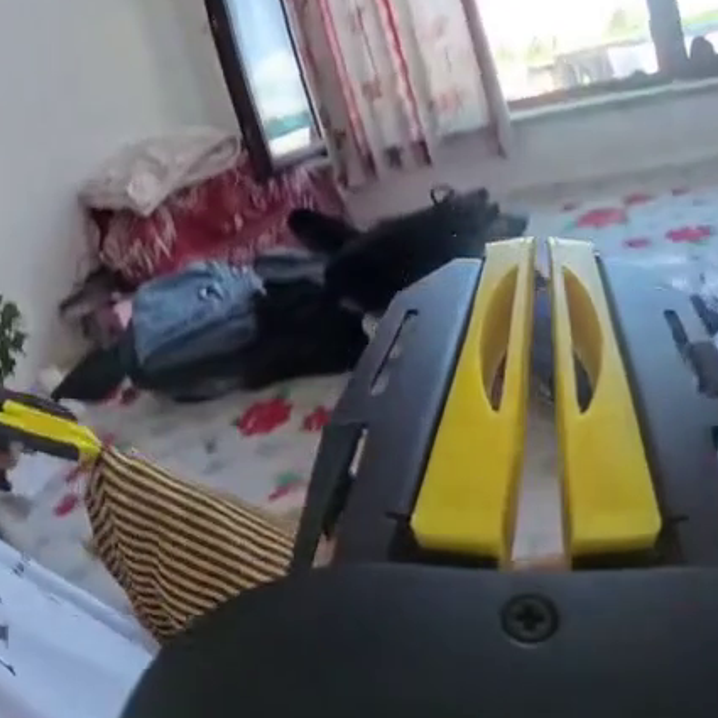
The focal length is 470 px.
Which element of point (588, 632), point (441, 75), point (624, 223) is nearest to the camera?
point (588, 632)

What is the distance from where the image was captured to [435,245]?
878 mm

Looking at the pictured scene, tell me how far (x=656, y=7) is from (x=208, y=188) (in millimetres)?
2170

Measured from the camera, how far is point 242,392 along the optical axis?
137.5cm

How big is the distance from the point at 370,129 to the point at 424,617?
91.72 inches

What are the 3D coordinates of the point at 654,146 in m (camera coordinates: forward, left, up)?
(1.583, -1.235, 0.888)

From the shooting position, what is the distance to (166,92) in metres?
2.197

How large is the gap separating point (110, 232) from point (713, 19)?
9.373ft

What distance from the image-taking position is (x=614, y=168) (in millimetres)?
1720

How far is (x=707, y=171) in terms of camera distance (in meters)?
1.505

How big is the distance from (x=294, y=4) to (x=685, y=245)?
2.104m

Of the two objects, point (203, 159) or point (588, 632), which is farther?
point (203, 159)

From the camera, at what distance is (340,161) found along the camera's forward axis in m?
2.237

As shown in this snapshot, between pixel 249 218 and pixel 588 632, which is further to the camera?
pixel 249 218

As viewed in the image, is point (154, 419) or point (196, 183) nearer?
point (154, 419)

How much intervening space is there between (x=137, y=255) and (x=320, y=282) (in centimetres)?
107.8

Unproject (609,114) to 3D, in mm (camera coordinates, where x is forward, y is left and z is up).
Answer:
(1604, -1025, 1026)

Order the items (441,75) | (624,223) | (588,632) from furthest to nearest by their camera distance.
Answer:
(441,75) → (624,223) → (588,632)

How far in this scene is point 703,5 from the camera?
4.093 ft

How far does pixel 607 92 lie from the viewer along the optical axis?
1.677 metres

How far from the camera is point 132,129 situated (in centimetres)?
209.8

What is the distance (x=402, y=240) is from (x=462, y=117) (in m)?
1.341

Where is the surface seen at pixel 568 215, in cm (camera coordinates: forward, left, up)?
(162.9, -79.7, 54.4)
